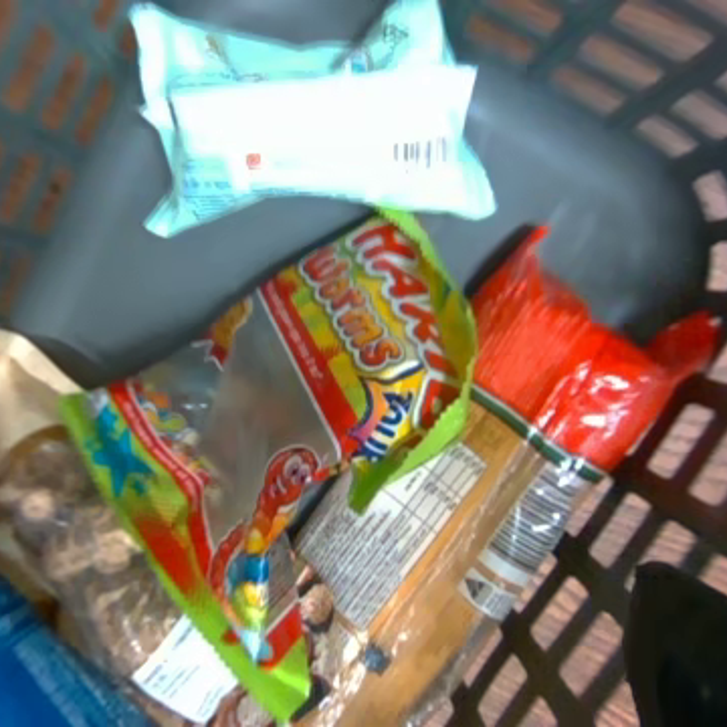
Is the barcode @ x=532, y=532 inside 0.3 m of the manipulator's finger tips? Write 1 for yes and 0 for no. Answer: 1
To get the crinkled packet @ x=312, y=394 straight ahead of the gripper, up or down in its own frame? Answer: Down
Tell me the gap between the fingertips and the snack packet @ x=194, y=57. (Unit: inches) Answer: 7.4 in
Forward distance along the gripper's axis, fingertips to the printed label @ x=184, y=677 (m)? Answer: 0.103 m
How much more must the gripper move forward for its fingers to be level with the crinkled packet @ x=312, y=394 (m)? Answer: 0.121 m
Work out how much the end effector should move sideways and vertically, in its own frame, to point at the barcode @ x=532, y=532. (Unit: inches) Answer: Right: 3.5 in, then down: 3.1 in
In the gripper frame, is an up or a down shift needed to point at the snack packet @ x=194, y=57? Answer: Up
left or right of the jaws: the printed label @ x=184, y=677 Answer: Left
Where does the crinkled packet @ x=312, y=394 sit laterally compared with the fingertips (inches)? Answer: Right: 0.6 in
